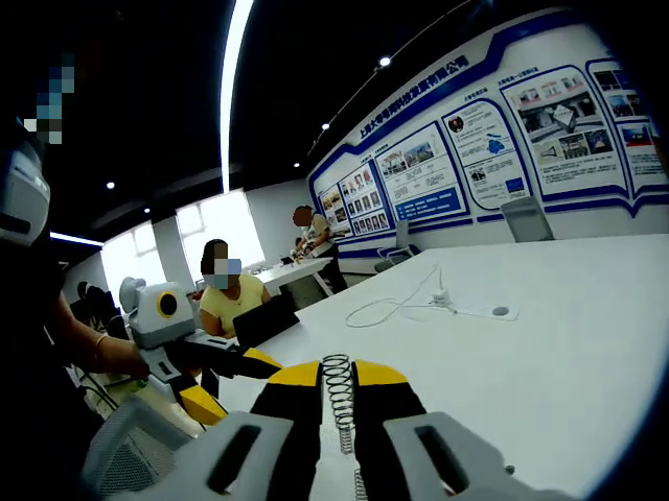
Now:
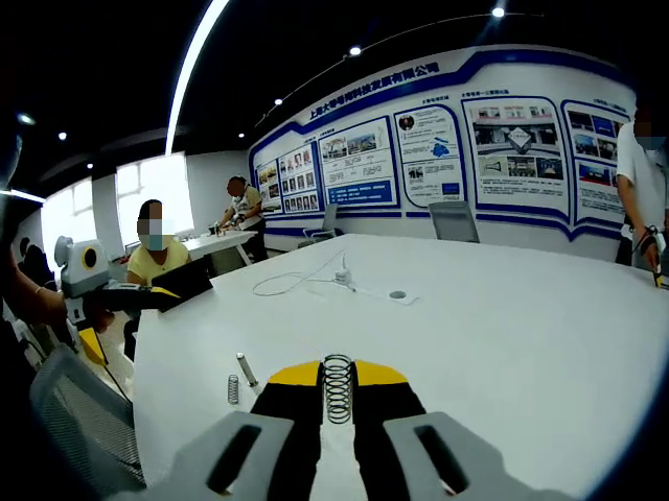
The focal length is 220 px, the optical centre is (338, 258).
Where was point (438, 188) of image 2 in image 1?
[503, 187]
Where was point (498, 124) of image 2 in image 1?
[540, 106]
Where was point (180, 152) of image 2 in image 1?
[238, 189]
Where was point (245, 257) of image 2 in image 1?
[322, 284]
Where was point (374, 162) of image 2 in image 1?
[435, 171]
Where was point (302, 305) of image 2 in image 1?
[405, 334]
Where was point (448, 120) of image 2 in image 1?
[495, 113]
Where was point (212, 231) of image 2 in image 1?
[285, 261]
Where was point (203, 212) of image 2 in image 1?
[272, 244]
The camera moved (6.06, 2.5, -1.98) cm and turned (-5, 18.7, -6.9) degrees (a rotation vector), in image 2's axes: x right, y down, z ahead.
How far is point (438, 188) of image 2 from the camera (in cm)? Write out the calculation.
Match in image 1: (503, 187)
Lens distortion: too large to triangulate
Depth by eye ≈ 192.8 cm
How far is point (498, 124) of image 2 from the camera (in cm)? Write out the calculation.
Match in image 1: (540, 106)
Lens distortion: too large to triangulate
Depth by eye ≈ 127.3 cm
